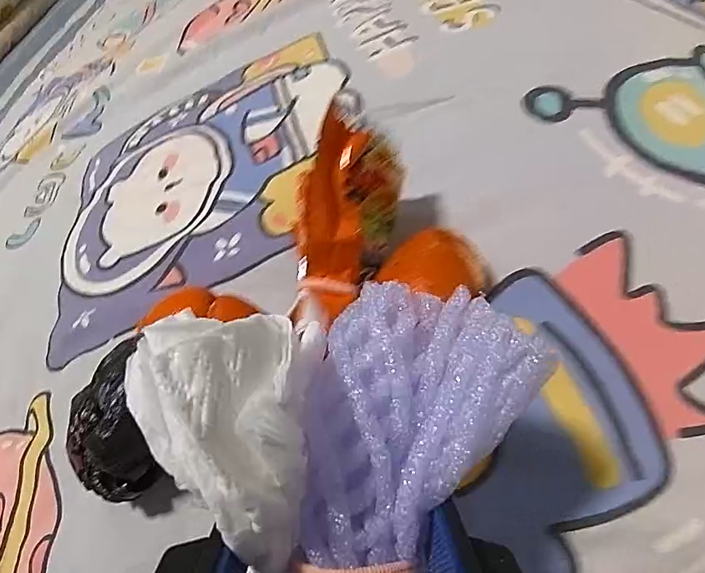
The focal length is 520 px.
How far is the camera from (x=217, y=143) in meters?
0.370

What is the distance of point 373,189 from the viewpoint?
0.760 ft

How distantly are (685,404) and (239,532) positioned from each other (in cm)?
17.0

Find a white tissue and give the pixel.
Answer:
(228,412)

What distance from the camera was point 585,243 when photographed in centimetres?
21.8

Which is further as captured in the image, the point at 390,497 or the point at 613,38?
the point at 613,38

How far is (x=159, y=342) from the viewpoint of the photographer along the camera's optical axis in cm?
8.7

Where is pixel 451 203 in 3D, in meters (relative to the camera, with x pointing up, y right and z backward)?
(0.043, 0.050, -0.258)

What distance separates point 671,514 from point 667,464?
1.9 centimetres

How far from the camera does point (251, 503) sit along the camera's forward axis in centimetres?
8.2

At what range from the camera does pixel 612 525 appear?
15.1cm

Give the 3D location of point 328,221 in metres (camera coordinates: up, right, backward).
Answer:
(0.027, -0.010, -0.216)

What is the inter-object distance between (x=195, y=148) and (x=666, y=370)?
0.349m

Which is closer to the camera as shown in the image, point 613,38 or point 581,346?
point 581,346

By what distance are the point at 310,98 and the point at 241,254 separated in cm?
13.8

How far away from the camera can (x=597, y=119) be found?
255 mm

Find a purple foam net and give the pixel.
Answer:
(382,495)

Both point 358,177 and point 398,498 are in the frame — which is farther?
point 358,177

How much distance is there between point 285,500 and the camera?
8.5cm
